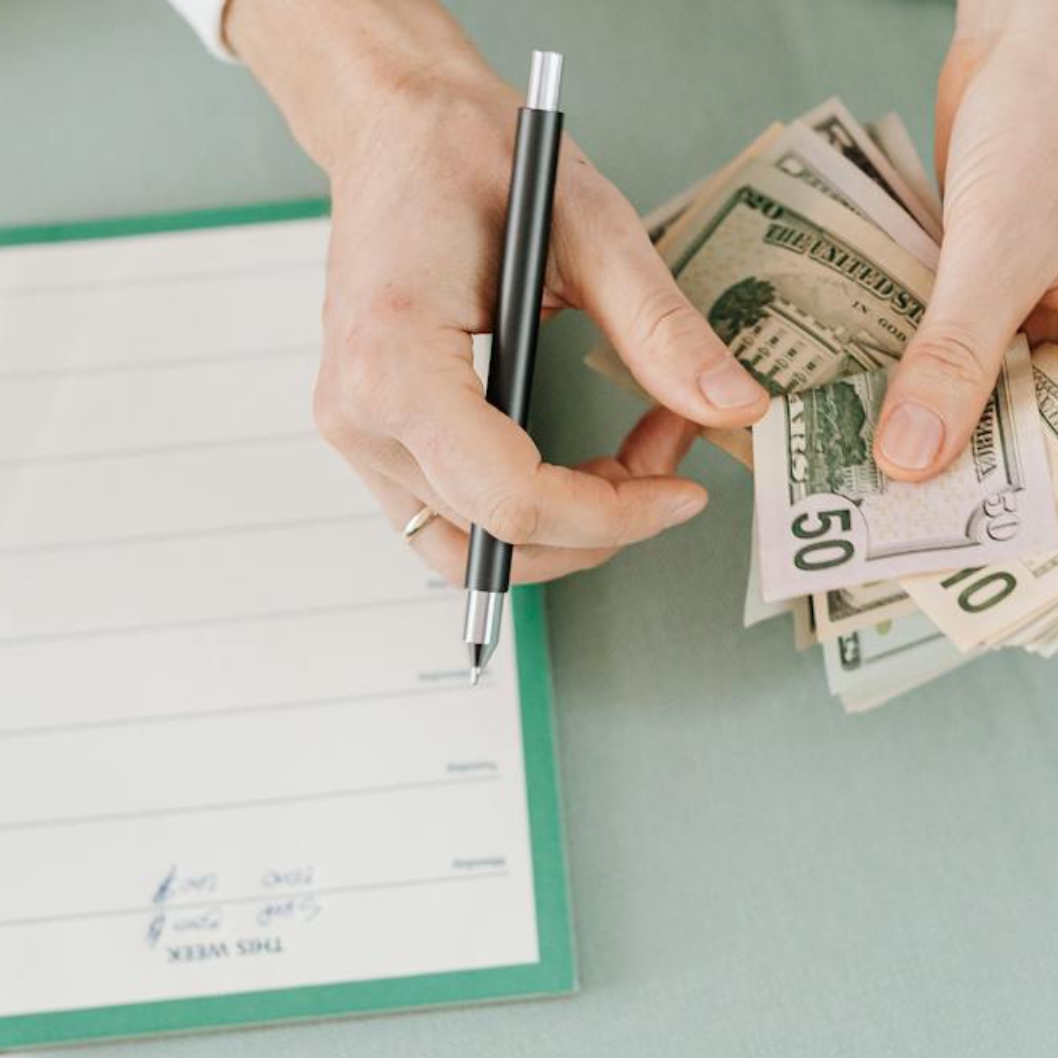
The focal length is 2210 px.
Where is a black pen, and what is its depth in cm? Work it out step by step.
Pixel: (516, 340)
Edges: (474, 680), (541, 49)
Apparent span = sqrt((541 - 474)**2 + (680 - 49)**2) = 635 px
Real span ~ 13.8 cm
Depth = focal length * real span / apparent span = 2210 * 13.8 / 635 = 48.0 cm
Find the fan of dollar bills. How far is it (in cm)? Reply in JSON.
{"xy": [1029, 479], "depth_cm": 48.8}
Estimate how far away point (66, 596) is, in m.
0.56
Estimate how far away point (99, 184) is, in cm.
60.9
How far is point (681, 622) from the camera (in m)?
0.56
